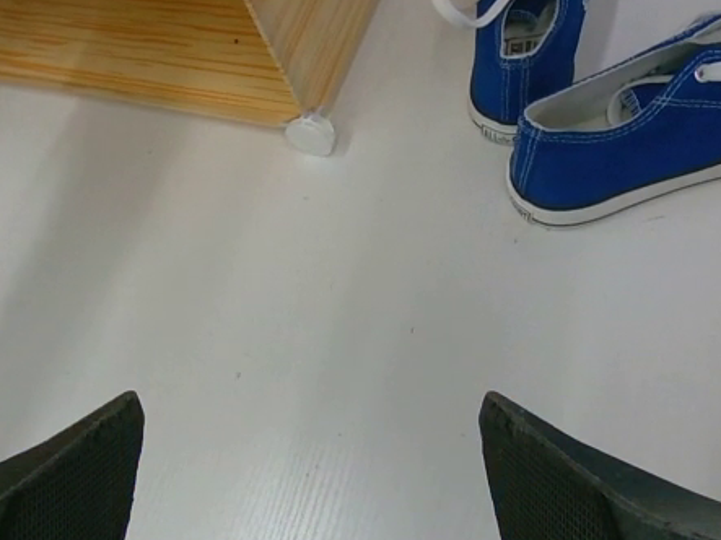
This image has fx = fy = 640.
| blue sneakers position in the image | (677, 129) |
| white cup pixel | can't see any white cup |
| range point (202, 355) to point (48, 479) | 0.348 m |
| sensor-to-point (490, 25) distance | 0.418 m |
